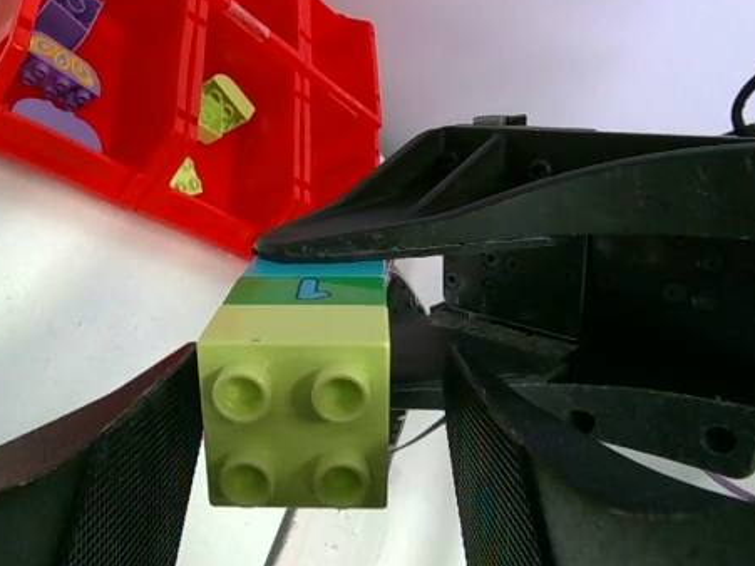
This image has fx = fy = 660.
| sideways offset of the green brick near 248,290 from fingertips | left 1.5 cm |
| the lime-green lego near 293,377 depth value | 11.1 cm |
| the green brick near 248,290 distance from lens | 13.5 cm |
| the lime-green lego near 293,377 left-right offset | left 0.3 cm |
